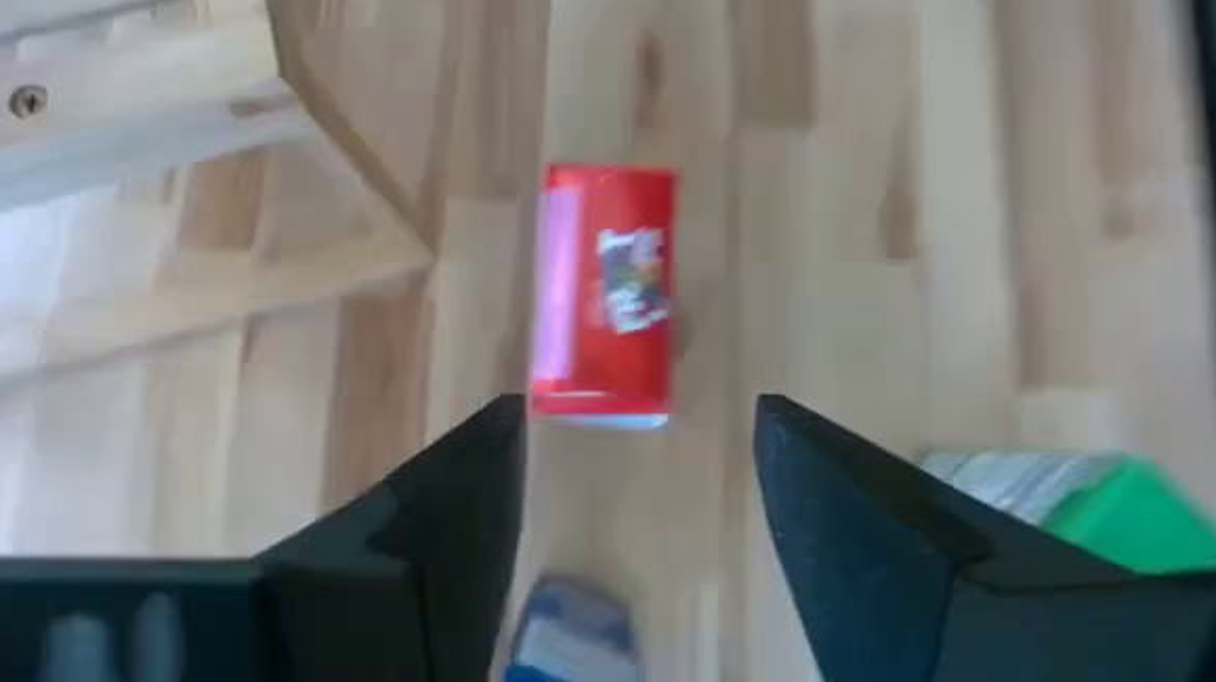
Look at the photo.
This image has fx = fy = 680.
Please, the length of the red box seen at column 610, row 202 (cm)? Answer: Around 7.3 centimetres
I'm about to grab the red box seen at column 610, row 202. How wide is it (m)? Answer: Around 0.037 metres
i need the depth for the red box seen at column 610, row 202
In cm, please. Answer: Around 19.2 centimetres
